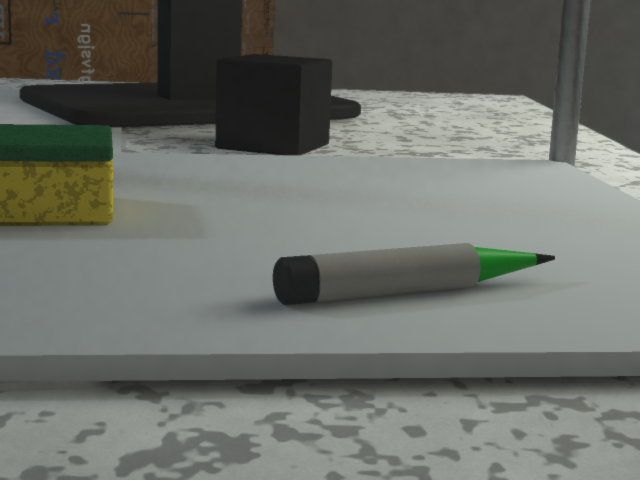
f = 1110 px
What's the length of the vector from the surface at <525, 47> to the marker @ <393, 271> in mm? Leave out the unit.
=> 3787
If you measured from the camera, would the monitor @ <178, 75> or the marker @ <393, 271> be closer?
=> marker
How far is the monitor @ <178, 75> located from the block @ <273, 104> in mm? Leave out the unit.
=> 164
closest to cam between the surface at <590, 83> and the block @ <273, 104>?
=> block @ <273, 104>
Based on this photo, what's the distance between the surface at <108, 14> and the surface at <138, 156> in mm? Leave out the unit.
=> 1176
